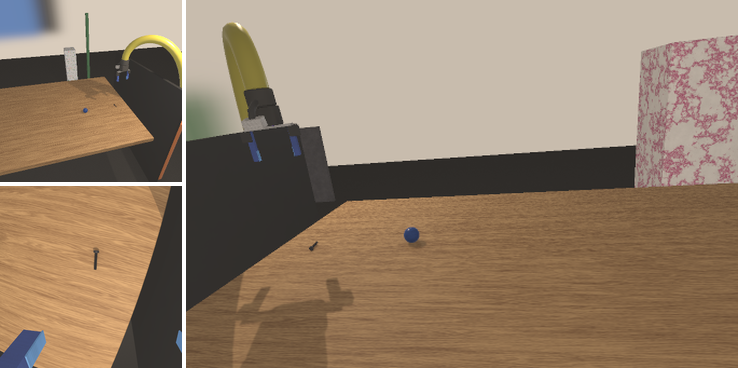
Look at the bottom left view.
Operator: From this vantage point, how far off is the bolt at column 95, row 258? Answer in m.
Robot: 0.313
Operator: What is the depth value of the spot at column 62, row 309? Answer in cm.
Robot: 36.3
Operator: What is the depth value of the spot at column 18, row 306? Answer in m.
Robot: 0.383
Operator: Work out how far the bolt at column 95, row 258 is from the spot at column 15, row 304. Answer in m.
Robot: 0.247
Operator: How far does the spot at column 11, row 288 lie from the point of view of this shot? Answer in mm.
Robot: 373
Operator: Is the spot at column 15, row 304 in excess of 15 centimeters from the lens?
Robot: yes
